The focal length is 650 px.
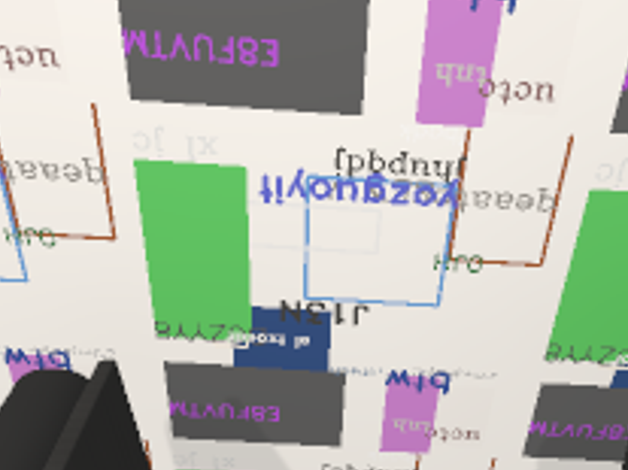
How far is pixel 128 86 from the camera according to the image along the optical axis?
79 mm

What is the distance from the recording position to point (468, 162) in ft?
0.26

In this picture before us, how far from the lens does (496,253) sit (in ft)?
0.28

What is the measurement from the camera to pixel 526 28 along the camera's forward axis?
0.233 ft

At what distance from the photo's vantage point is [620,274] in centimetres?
8.6

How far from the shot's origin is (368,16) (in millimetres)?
72

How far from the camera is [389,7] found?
2.81 inches

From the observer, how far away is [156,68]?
7.8 centimetres
